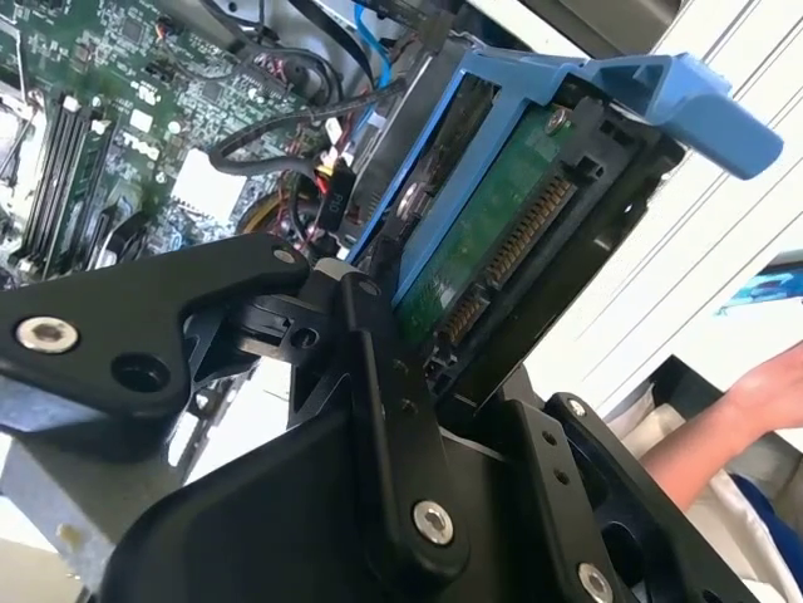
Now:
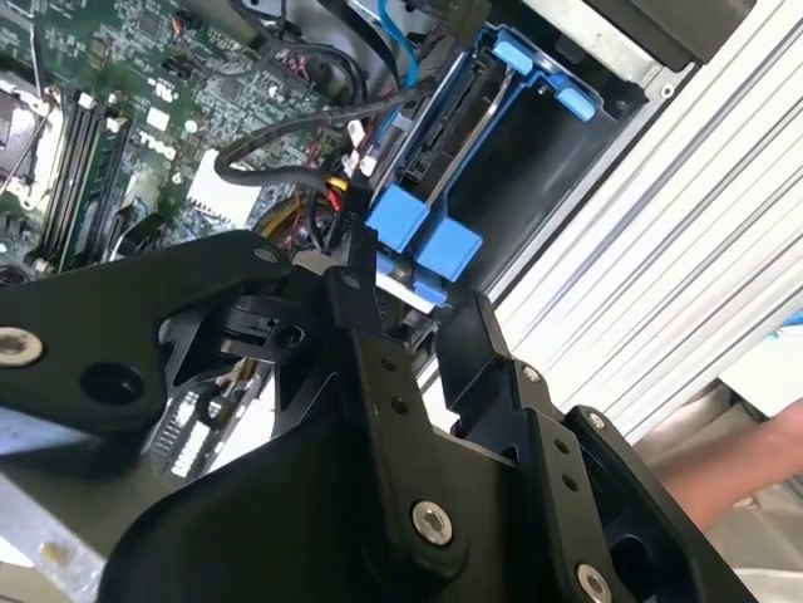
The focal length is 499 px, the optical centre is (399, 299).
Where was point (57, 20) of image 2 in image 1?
[40, 27]
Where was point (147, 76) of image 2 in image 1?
[130, 79]
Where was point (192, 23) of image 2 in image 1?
[174, 29]
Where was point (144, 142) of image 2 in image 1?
[128, 143]
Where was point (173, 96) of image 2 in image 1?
[156, 98]
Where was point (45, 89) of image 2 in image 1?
[29, 93]
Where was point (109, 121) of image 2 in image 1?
[94, 123]
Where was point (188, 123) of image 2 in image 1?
[171, 124]
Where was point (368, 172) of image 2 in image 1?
[348, 165]
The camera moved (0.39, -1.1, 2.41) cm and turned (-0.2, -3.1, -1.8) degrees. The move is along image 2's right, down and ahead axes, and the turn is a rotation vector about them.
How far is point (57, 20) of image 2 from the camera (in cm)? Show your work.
In image 1: (40, 27)
Lens distortion: small
Without the rotation = (40, 27) rotated by (0.2, 3.1, 1.8) degrees = (87, 24)
Disparity in x = 87 - 57 = 30 px
Pixels from centre = 87 - 399 = -312 px
Depth = (focal length × move right - pixels from centre × move ahead) / disparity = (499 × 0.39 - (-312) × 2.41) / 30 = (194.61 - (-751.92)) / 30 = 946.53 / 30 = 31.6 cm
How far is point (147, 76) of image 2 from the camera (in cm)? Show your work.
In image 1: (130, 79)
Lens distortion: small
Without the rotation = (130, 79) rotated by (0.2, 3.1, 1.8) degrees = (170, 75)
Disparity in x = 170 - 147 = 23 px
Pixels from centre = 170 - 399 = -229 px
Depth = (focal length × move right - pixels from centre × move ahead) / disparity = (499 × 0.39 - (-229) × 2.41) / 23 = (194.61 - (-551.89)) / 23 = 746.5 / 23 = 32.5 cm
